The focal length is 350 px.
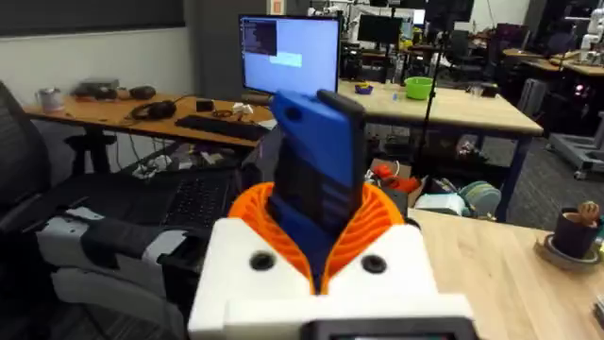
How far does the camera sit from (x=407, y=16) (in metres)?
5.310

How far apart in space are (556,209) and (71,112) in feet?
10.603

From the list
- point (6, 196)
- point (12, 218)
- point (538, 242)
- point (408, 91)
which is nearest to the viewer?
point (538, 242)

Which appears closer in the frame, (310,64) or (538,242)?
(538,242)

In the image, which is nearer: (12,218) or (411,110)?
(12,218)

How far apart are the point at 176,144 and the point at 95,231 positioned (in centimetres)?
290.8

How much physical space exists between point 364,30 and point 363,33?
0.125 feet

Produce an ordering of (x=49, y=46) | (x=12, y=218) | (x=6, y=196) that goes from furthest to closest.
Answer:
(x=49, y=46) → (x=12, y=218) → (x=6, y=196)

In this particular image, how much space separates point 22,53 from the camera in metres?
1.775

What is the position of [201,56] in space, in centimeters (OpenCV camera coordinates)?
(-93.5, -97.1, 308.6)

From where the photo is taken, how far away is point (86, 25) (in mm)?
2081

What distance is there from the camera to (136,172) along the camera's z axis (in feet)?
8.827

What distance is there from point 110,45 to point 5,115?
3.230ft

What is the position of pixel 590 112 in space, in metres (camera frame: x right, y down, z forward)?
(3.254, -0.593, 3.940)

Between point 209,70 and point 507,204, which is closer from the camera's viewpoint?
point 507,204

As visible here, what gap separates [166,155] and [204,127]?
62.99 inches

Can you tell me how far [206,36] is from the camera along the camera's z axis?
2996mm

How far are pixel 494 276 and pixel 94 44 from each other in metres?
2.451

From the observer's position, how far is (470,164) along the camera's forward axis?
2.125 m

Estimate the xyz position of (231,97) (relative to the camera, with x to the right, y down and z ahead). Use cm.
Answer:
(-67.5, -60.8, 313.4)

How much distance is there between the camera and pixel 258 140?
1.469 m

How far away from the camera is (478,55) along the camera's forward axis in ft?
18.689

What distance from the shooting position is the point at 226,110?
71.72 inches
